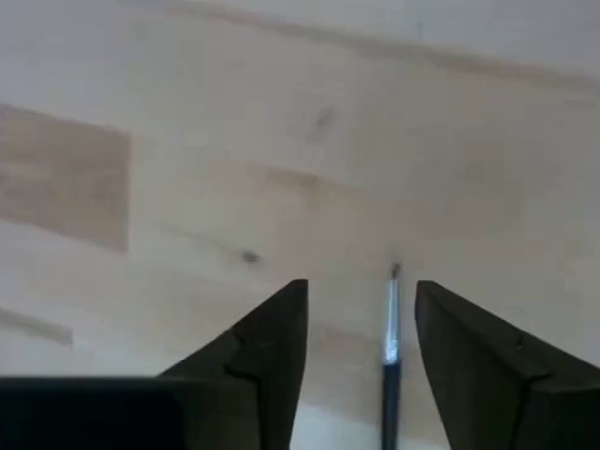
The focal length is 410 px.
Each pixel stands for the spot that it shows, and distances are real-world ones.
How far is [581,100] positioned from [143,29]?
13.3cm

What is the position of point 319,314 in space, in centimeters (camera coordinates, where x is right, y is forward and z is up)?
(0.7, 14.7, -3.2)

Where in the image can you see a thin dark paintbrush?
(390, 338)

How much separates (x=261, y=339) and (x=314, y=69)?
0.09 metres

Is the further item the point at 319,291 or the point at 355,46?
the point at 319,291

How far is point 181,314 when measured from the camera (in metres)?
0.16

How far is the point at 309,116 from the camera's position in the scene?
0.13 meters

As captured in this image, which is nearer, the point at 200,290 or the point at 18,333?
the point at 200,290

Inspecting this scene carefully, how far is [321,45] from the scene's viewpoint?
119 mm

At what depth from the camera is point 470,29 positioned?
0.354 ft

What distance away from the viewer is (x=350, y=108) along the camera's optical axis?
0.12 metres

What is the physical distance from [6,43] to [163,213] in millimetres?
78

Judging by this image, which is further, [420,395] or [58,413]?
[420,395]

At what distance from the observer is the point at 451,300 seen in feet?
0.29

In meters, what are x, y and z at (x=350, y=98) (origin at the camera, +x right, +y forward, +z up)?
(0.015, 0.122, 0.038)

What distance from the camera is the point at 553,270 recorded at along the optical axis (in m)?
0.12

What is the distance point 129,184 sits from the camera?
5.95 inches
